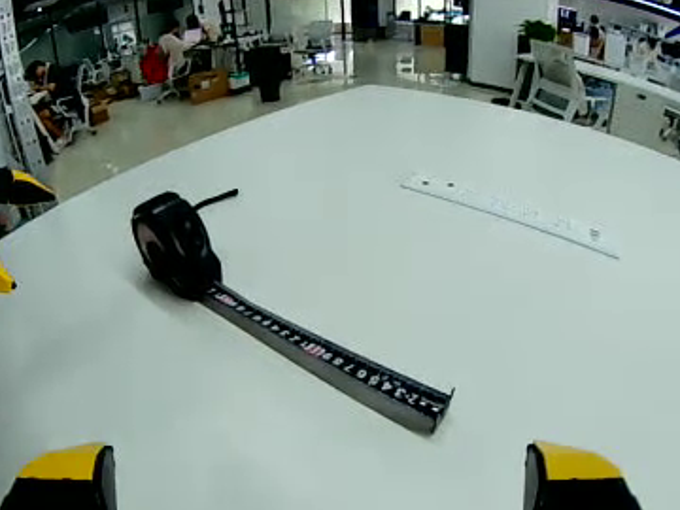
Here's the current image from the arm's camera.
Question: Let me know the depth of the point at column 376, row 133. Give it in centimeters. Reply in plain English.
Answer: The camera sees the point at column 376, row 133 at a depth of 70.9 centimeters.

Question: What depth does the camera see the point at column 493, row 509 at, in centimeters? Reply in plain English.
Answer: From the lens, the point at column 493, row 509 is about 18.1 centimeters away.

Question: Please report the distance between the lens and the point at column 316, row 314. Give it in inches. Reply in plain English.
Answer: The point at column 316, row 314 is at a depth of 12.6 inches.

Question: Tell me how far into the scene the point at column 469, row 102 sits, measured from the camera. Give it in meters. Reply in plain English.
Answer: The point at column 469, row 102 appears at a camera distance of 0.936 meters.

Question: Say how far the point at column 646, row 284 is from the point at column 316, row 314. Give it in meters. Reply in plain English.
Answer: In the real scene, the point at column 646, row 284 and the point at column 316, row 314 are separated by 0.346 meters, point to point.

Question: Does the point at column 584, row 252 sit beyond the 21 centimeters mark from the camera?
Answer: yes

